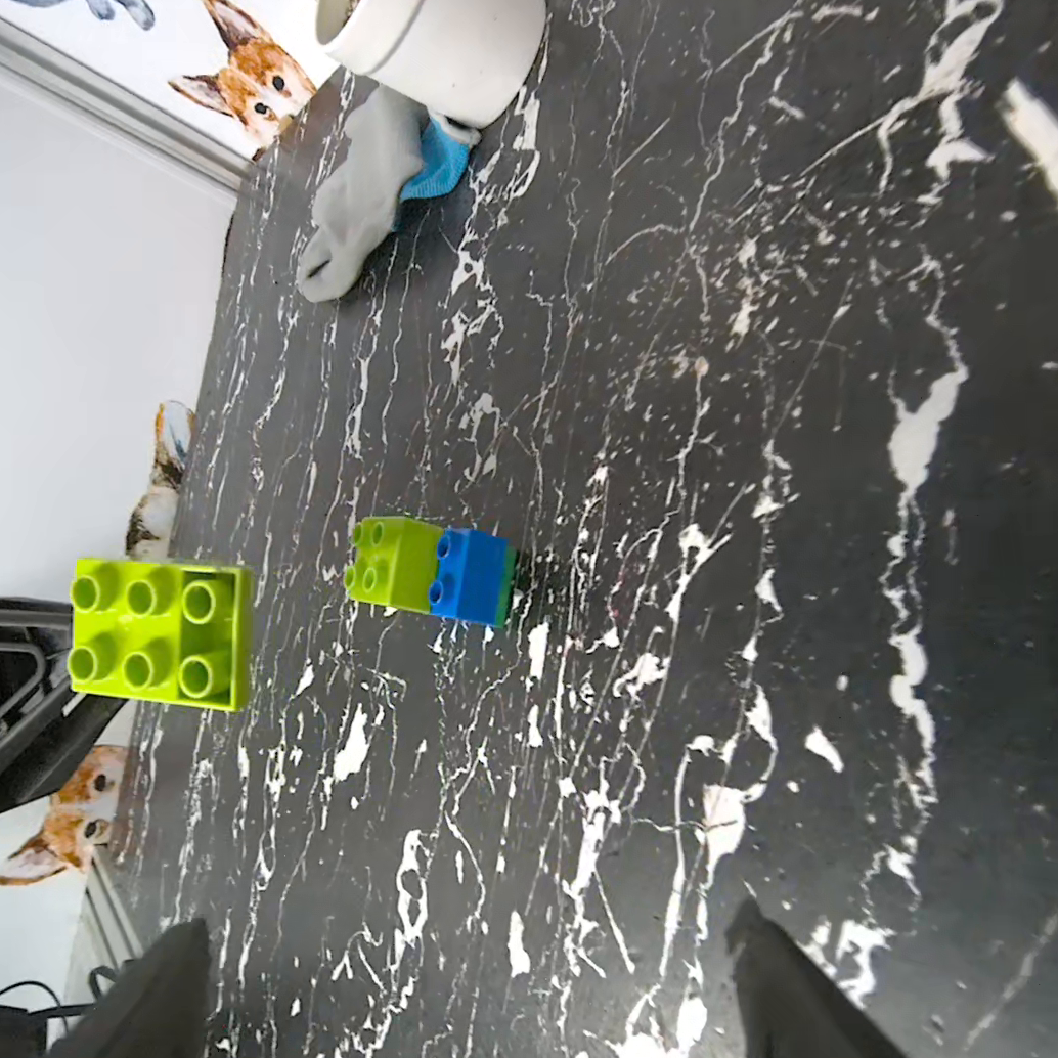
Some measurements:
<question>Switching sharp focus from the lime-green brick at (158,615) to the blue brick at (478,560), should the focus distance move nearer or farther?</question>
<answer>farther</answer>
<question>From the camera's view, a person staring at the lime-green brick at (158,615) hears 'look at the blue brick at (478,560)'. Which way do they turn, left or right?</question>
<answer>right</answer>
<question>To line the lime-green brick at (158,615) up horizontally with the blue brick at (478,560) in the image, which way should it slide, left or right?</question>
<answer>right</answer>
